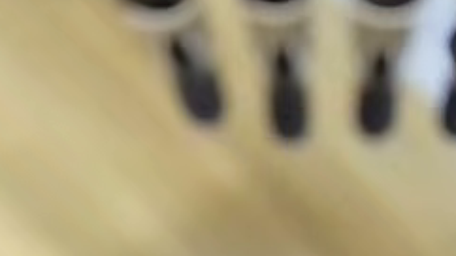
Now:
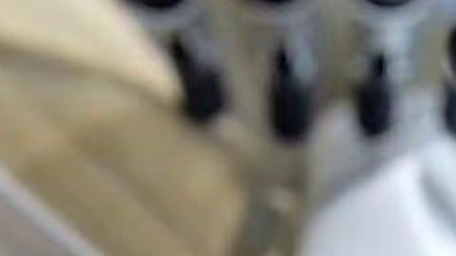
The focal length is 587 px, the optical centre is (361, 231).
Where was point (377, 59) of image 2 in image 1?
on the gripper
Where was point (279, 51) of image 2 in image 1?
on the gripper
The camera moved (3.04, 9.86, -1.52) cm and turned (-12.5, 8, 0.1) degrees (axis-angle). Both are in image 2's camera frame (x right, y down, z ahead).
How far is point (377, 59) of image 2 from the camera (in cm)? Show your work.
In image 1: it moves with the camera, so can't triangulate
Depth: about 14.8 cm
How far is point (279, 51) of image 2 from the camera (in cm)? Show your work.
In image 1: it moves with the camera, so can't triangulate
Depth: about 13.5 cm
